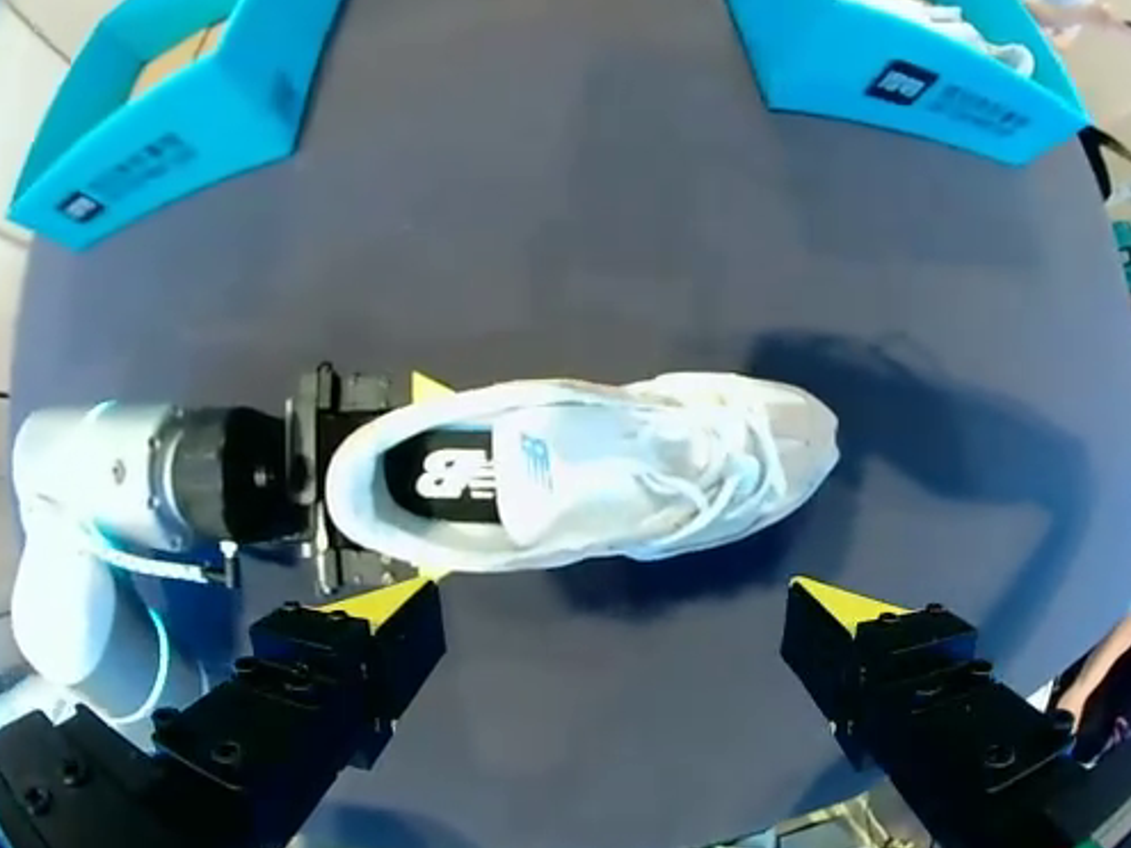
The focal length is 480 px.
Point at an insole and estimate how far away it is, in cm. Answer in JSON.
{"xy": [437, 472], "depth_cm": 25.5}
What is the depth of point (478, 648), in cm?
29.3
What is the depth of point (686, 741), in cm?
30.2
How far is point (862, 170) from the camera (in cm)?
34.5
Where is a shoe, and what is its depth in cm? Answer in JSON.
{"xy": [549, 472], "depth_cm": 21.4}
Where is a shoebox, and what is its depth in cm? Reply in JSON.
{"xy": [828, 56], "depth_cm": 26.2}
